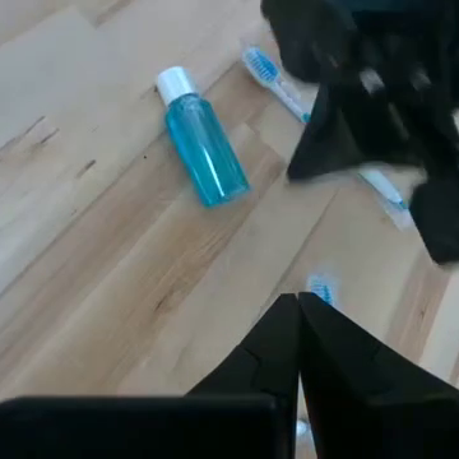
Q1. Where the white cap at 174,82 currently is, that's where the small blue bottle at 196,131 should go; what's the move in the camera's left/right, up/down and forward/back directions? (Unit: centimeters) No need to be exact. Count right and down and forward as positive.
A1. -2, -3, 0

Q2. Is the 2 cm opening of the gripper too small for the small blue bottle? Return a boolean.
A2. true

